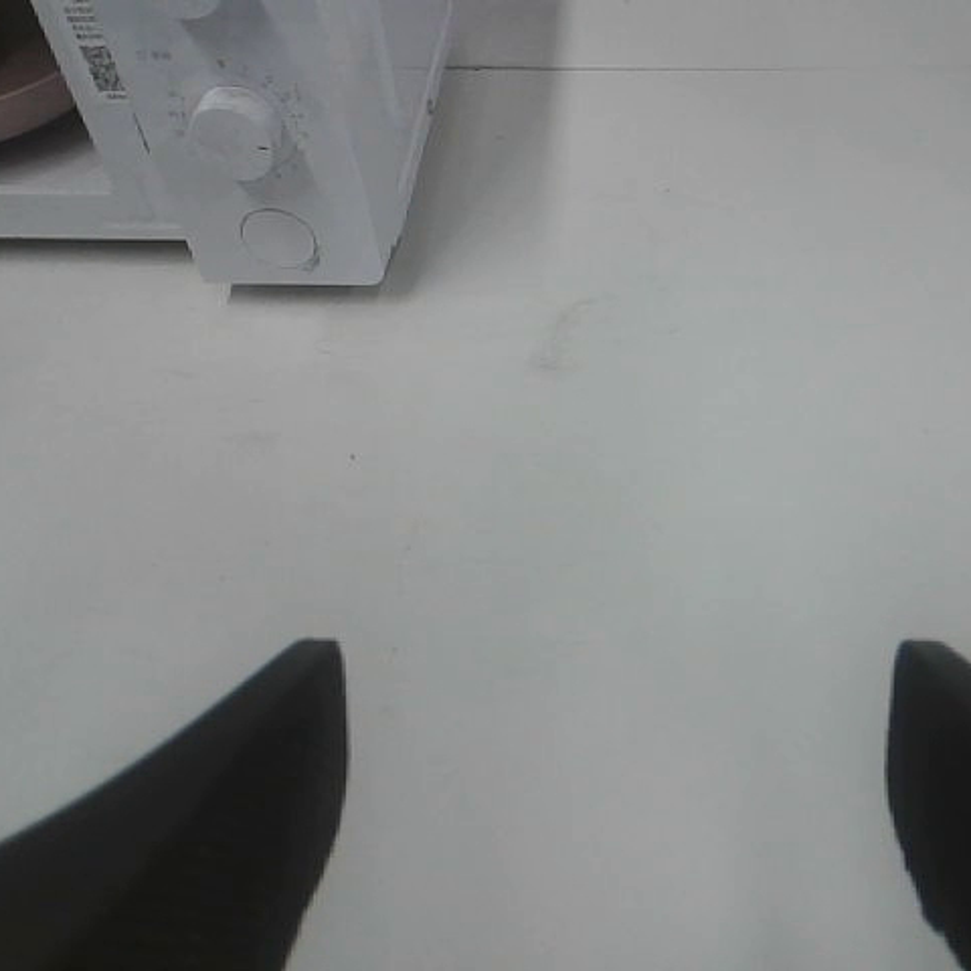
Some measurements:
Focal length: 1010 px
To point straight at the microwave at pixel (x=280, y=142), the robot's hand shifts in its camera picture up.
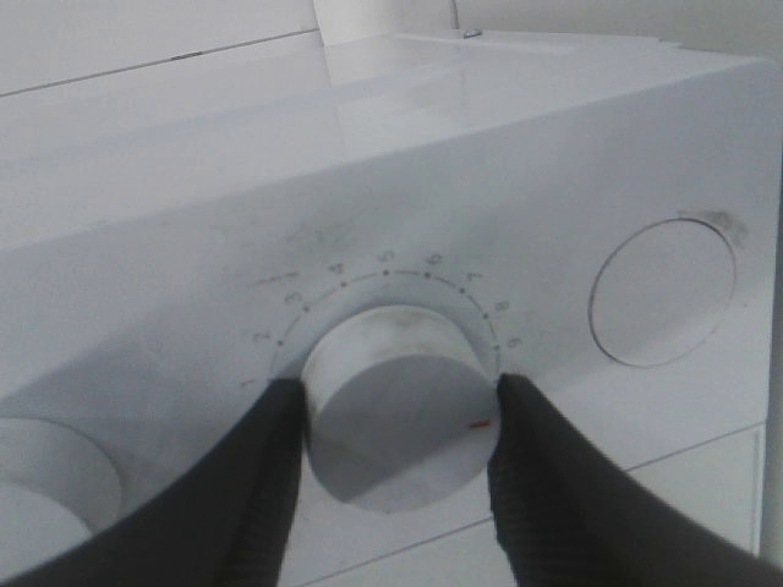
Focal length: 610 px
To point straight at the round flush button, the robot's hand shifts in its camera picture up.
